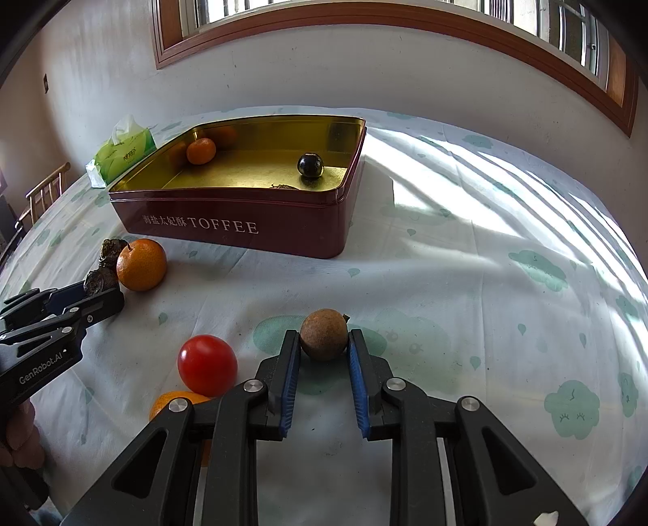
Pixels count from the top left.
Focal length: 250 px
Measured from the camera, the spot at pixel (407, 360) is 12.1 cm away.
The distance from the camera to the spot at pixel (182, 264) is 17.0 cm.
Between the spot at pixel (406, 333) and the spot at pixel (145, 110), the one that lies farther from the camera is the spot at pixel (145, 110).
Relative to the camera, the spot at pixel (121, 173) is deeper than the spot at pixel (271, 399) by 24.1 cm.
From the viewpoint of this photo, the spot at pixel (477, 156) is 30.3 cm away.
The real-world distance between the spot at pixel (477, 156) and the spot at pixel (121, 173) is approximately 60.6 cm.
